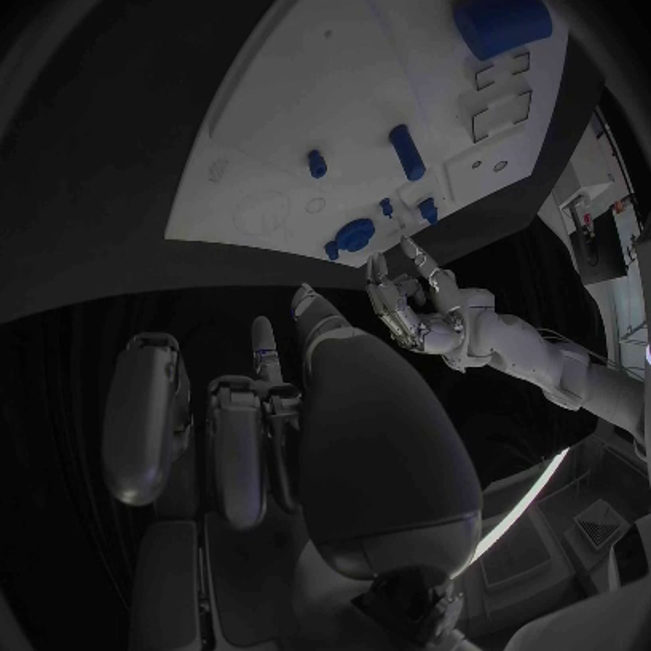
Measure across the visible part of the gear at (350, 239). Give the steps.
Actual size ≈ 5.8 cm
Edges: (339, 250), (369, 221)
Size in pixels = √((369 - 339)² + (250 - 221)²) = 42 px
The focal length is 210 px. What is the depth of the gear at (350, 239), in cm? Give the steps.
Depth = focal length · actual size / size in pixels = 210 · 5.8 / 42 = 29.0 cm
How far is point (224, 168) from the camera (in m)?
0.136
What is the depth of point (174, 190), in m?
0.138
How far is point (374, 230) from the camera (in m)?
0.296
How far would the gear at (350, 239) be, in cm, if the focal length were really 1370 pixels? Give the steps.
Depth = focal length · actual size / size in pixels = 1370 · 5.8 / 42 = 189.2 cm
